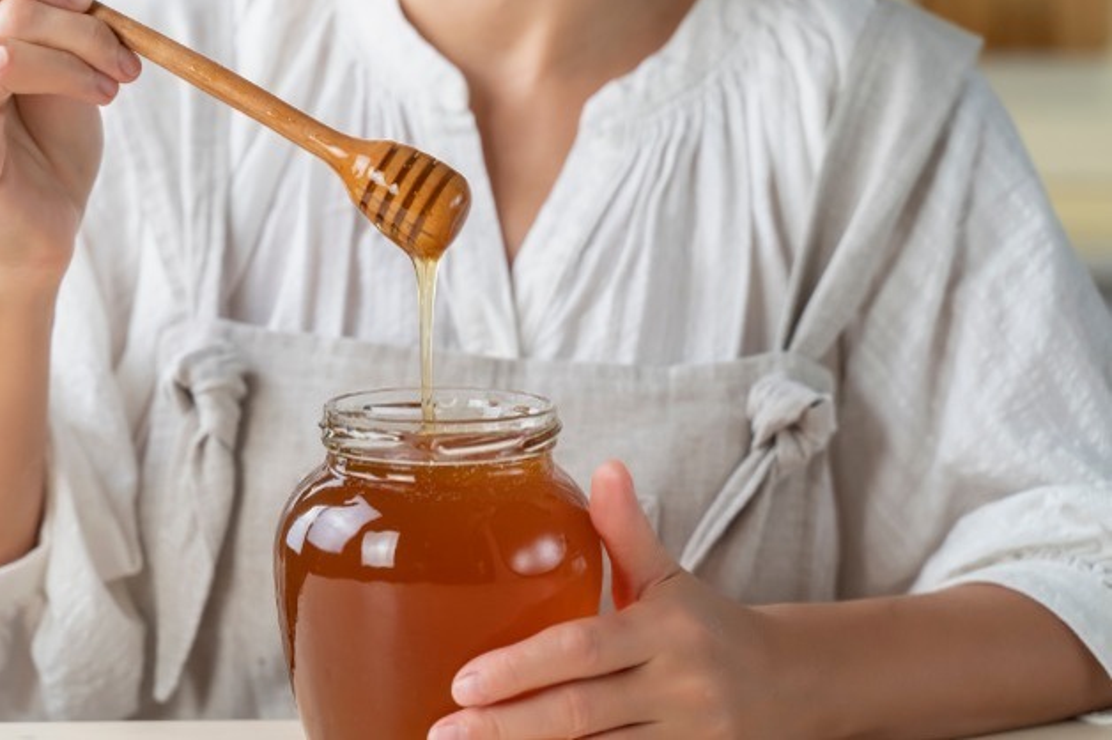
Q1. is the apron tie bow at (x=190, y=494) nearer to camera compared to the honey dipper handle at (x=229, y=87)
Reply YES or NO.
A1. NO

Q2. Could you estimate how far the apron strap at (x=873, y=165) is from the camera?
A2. 1.141m

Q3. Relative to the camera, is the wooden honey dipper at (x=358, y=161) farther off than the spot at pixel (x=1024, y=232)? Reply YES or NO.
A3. NO

